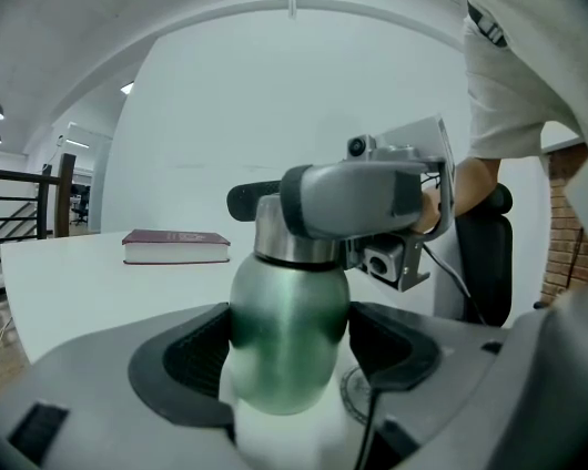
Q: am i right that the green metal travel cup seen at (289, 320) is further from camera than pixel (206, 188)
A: No
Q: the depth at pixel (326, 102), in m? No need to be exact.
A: 0.55 m
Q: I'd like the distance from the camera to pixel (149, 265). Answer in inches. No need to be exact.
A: 10 in
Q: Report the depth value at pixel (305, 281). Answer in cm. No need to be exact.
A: 7 cm
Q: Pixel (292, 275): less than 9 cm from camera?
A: Yes
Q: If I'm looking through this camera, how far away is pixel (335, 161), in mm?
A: 580 mm
